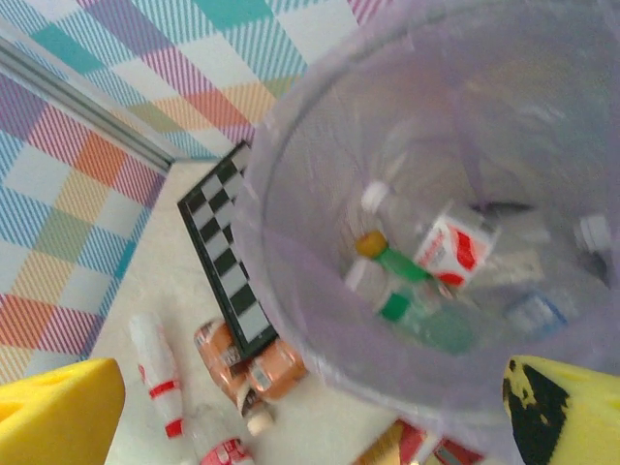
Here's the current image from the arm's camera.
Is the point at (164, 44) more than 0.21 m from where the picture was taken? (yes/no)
Yes
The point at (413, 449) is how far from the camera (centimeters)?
About 34.9 cm
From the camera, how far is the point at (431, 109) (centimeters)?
About 32.6 cm
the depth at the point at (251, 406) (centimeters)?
About 49.5 cm
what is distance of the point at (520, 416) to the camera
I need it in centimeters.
About 8.6 cm
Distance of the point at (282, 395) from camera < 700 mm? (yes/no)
Yes
